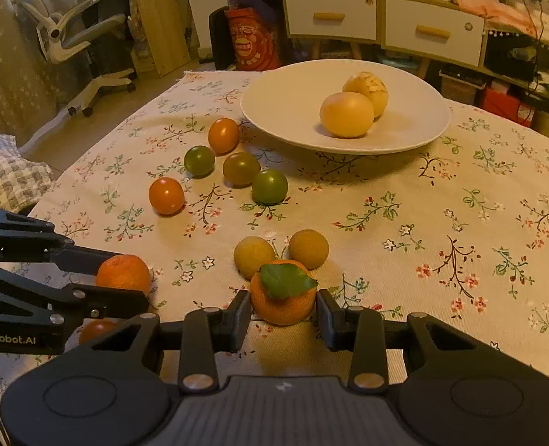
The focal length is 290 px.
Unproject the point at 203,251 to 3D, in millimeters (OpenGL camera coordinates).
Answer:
(-52, -21, -207)

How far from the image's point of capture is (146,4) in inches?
46.44

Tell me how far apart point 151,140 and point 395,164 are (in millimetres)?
276

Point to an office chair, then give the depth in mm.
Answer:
(71, 44), 1071 mm

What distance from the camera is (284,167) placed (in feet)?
0.850

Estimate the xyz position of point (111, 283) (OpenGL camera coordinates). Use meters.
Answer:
(-0.099, -0.036, -0.153)

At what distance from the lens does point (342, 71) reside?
319 mm

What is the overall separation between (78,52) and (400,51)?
162.0cm

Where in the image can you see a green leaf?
(286, 280)

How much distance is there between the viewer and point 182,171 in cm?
27.7

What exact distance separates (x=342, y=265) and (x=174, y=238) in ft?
0.423

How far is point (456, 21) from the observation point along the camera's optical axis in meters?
0.646

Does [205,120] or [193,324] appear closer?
[193,324]

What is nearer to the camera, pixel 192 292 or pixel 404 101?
pixel 192 292

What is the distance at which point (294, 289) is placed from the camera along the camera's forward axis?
13.2 centimetres

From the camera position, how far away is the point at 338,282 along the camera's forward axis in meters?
0.173

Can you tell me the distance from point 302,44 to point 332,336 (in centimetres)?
125.8

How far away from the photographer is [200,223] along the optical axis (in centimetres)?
22.7

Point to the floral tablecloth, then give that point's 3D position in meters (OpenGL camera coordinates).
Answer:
[480,219], at (0.159, 0.004, -0.183)

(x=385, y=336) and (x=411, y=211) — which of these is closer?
(x=385, y=336)
